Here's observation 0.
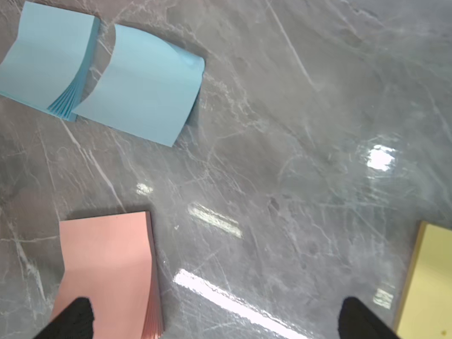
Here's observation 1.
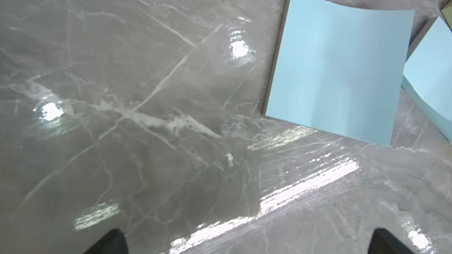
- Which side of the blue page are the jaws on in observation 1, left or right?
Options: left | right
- left
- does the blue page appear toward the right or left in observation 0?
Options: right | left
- left
